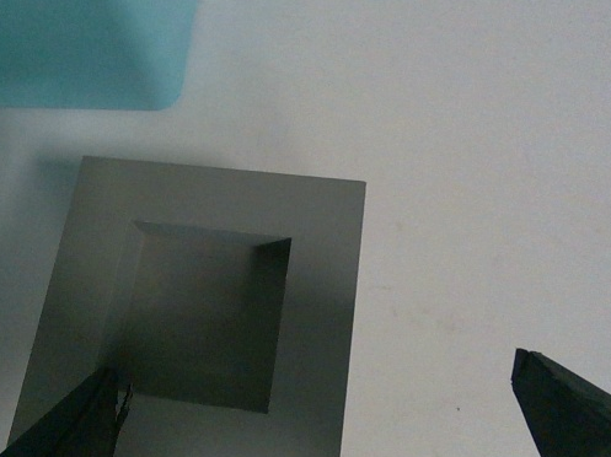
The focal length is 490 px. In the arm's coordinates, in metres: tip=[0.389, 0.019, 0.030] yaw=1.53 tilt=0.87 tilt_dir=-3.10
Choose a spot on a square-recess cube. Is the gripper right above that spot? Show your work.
Square-recess cube: at (325, 327)
Spot straight below the gripper: (296, 383)
Error right in the image ~ 0.007 m
Error up in the image ~ 0.015 m
Image right, in the arm's axes = (cos(yaw), sin(yaw)) = (cos(1.53), sin(1.53)) = (0.041, 0.999)
Image up, in the arm's axes = (-sin(yaw), cos(yaw)) = (-0.999, 0.041)
Move = error right * image right + error up * image up = 0.007 * (0.041, 0.999) + 0.015 * (-0.999, 0.041) = (-0.015, 0.008) m
New position = tip + move = (0.389, 0.019) + (-0.015, 0.008) = (0.374, 0.027) m
Distance to move = sqrt((-0.015)**2 + 0.008**2) = 0.017 m
Lined up (within 0.02 m)? 0.017 < 0.02, so yes
